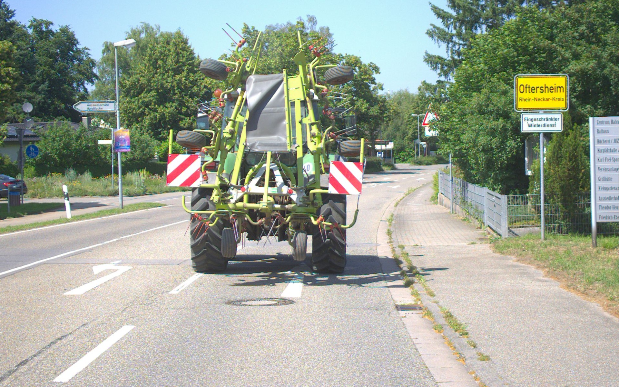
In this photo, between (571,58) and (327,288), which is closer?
(327,288)

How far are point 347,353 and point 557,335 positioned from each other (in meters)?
1.99

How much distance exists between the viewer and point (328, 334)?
1063 cm

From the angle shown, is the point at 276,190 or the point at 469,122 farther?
the point at 469,122

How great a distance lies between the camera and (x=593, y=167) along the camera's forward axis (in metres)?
21.6

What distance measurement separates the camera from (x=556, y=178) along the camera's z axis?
22138 mm

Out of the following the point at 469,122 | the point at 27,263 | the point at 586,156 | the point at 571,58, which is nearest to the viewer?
the point at 27,263

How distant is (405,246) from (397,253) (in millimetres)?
1382

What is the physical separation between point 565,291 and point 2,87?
33.4m

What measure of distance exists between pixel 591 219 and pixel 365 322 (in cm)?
1166

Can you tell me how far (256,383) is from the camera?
26.7ft

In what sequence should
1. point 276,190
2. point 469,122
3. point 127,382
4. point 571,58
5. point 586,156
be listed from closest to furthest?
point 127,382
point 276,190
point 586,156
point 571,58
point 469,122

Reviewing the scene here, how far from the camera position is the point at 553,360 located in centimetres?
884

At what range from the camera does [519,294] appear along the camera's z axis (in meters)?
13.3

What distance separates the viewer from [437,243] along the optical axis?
2261 cm

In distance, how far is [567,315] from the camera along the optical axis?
11192mm

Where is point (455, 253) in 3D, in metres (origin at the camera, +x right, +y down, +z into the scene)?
(2.66, 1.15, 19.89)

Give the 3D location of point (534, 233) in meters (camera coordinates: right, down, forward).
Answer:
(4.40, 0.84, 21.43)

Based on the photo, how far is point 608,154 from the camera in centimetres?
1870

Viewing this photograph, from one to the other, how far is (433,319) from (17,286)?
6.02m

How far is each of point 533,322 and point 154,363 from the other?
3956 mm

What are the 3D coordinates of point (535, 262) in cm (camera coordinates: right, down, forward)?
(357, 114, 1736)

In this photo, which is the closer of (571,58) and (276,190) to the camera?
(276,190)
